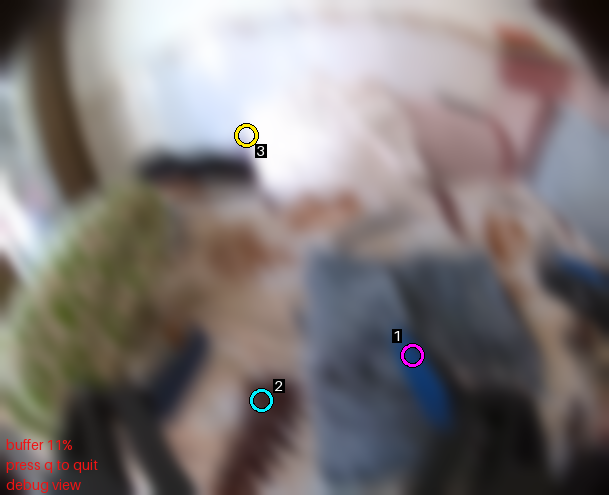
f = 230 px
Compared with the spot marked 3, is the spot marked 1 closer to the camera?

Yes

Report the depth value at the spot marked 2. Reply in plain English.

I'd say 7.3 inches.

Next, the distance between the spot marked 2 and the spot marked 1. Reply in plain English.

Around 6.1 inches, point to point.

